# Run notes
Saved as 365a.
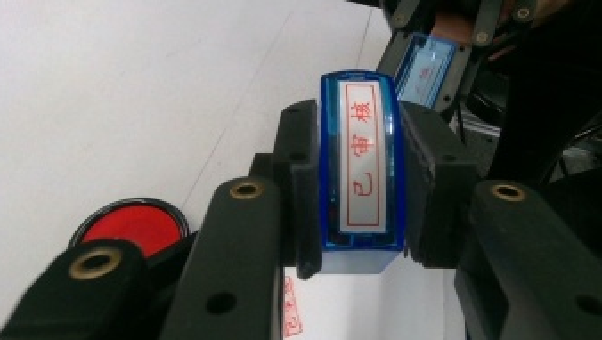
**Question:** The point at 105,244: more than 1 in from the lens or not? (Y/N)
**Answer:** Y.

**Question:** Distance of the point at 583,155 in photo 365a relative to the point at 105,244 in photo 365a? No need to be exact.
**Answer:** 42 in.

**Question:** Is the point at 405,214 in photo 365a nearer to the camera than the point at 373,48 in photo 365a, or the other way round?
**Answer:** The point at 405,214 in photo 365a.

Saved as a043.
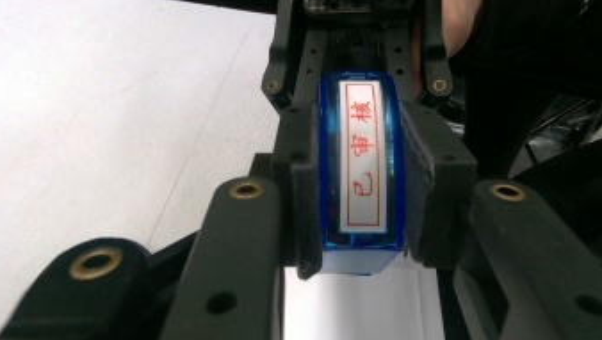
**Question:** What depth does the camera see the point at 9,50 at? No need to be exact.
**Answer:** 16 in.

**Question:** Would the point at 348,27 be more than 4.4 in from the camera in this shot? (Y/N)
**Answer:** Y.

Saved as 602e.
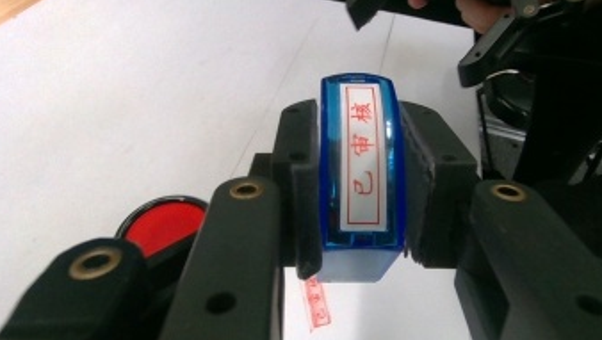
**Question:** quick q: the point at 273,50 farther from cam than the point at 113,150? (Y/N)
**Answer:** Y.

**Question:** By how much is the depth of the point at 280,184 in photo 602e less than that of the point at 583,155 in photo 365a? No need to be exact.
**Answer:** 31 in.

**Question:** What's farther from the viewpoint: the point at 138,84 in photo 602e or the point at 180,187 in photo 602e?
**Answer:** The point at 138,84 in photo 602e.

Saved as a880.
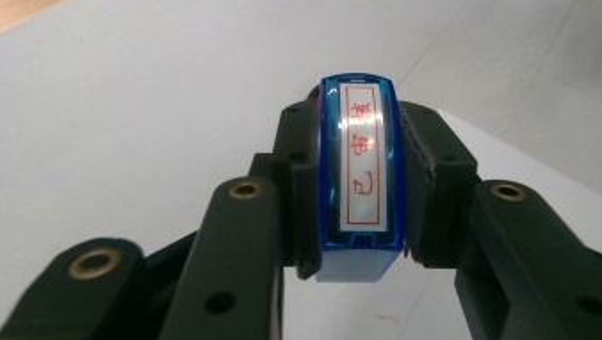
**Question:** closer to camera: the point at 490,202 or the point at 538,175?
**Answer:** The point at 490,202.

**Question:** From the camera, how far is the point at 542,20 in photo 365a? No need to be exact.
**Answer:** 10 in.

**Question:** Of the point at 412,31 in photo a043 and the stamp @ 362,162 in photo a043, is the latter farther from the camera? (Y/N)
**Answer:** N.

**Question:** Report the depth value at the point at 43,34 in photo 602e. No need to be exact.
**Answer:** 16 in.

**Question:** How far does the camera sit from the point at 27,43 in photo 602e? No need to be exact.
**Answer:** 16 in.

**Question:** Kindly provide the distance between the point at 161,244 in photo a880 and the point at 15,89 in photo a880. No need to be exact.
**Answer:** 7 in.

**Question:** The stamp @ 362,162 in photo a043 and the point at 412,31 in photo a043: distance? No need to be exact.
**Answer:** 4 in.

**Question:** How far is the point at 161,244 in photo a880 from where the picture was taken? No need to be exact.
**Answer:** 9 in.

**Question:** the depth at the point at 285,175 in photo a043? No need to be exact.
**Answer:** 3 in.

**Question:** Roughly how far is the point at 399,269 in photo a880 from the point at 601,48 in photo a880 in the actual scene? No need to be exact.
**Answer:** 12 in.

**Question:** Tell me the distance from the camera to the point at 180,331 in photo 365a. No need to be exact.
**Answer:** 2 in.

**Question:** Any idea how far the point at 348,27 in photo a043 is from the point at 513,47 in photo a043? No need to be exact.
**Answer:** 8 in.

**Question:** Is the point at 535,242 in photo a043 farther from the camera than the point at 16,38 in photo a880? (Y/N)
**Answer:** N.

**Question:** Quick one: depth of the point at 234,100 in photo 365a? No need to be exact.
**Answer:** 14 in.

